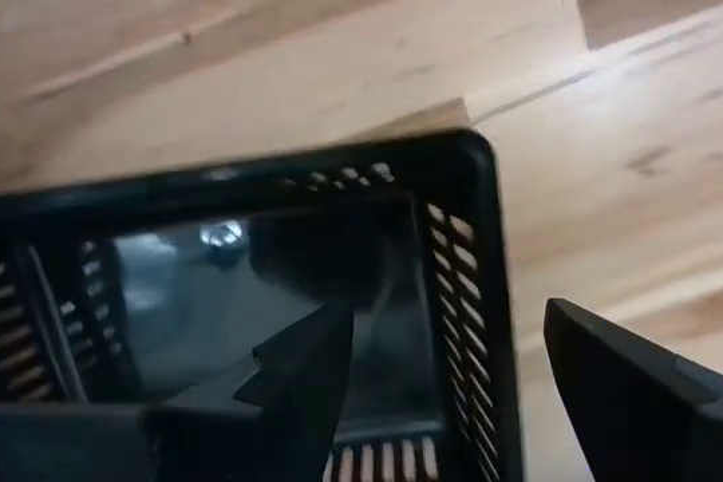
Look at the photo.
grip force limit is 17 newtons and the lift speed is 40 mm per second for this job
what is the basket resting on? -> it's resting on a wooden surface.
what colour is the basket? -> the basket is black.
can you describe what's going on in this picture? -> a plastic basket with slotted sides sits on a wooden surface, seen from above. the two dark jaws of a gripper reach in from the bottom, with one side of the basket between them. the picture is a bit blurry and there's a shiny reflection on the basket's bottom.
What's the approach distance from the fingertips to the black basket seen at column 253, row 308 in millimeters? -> about 50 mm
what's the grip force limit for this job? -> 17 newtons
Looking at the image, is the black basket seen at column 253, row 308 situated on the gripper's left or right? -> left
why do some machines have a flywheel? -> a flywheel stores spinning energy and helps keep the machine's speed steady.
